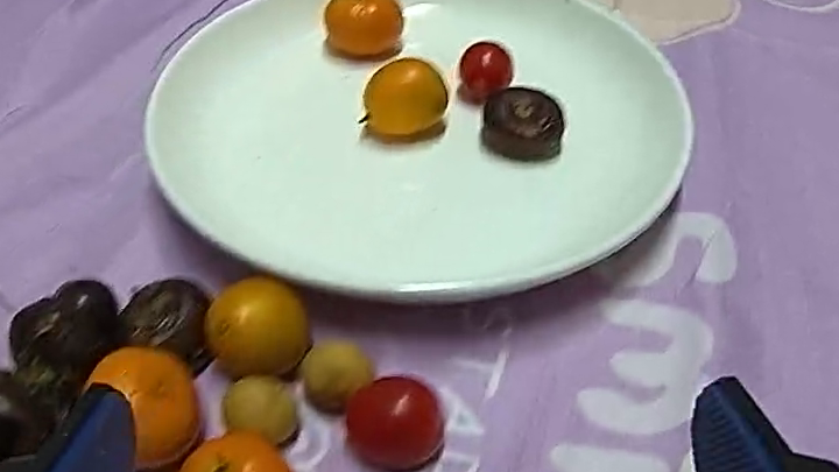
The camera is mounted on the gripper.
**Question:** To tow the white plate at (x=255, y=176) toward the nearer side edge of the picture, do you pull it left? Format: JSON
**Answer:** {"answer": "yes"}

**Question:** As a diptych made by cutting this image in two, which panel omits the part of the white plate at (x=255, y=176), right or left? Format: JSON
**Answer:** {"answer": "right"}

